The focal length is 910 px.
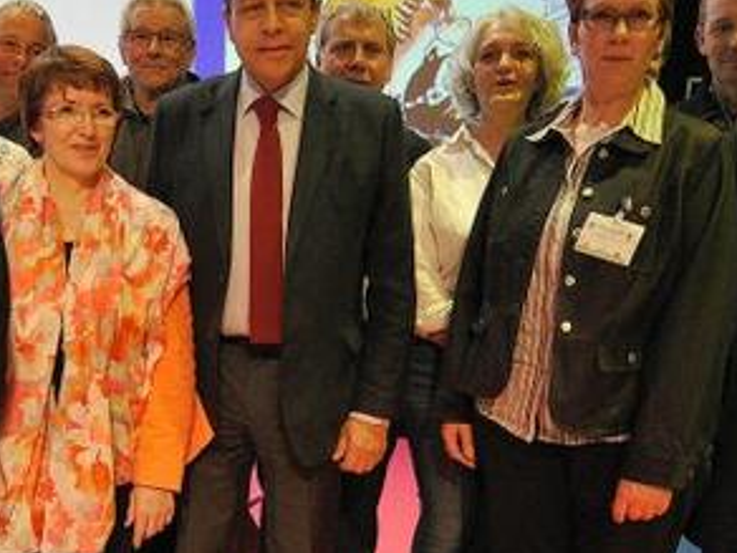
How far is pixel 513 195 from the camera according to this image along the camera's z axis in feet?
6.56

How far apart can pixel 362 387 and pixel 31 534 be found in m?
0.78

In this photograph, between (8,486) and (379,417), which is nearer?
(8,486)

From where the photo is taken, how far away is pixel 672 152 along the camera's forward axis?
1.86 m

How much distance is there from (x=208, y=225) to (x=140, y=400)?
40 cm

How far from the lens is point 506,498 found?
6.56ft

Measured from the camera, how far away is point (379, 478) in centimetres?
247

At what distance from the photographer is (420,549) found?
2.52 meters

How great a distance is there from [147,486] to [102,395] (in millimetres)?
230

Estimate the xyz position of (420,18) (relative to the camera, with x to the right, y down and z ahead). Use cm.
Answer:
(23, -129, 486)

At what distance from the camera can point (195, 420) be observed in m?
1.93

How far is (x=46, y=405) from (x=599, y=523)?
1167 millimetres

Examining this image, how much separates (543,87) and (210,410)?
123cm

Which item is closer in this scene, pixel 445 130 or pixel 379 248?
pixel 379 248

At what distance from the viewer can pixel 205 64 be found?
15.5 ft

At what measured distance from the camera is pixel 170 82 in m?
2.72

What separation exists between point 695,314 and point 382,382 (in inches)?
24.8

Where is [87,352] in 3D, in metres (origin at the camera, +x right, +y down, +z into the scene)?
(-0.56, 0.15, 1.75)

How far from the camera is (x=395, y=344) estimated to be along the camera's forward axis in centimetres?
202

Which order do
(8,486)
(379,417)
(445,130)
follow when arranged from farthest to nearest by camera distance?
(445,130) > (379,417) > (8,486)

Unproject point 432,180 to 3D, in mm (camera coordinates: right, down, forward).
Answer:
(156, -245, 2486)

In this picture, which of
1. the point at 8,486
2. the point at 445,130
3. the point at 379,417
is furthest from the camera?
the point at 445,130

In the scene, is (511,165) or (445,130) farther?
(445,130)
